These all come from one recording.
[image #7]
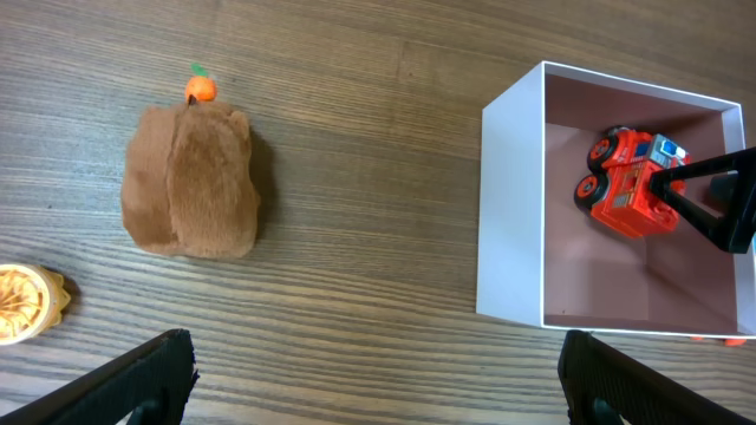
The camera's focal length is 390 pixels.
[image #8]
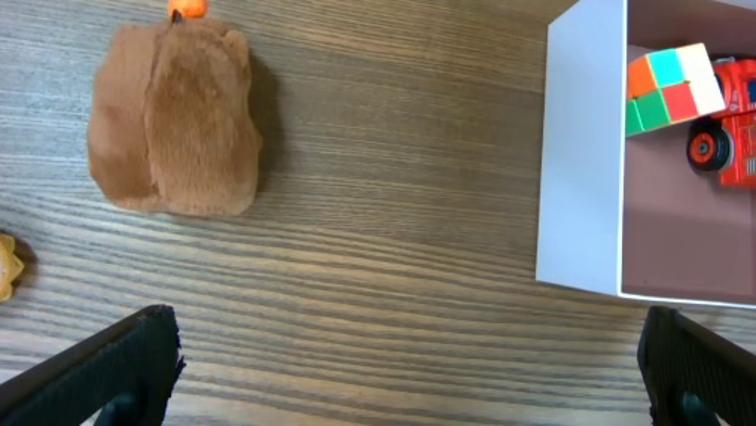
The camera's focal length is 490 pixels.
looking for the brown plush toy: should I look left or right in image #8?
left

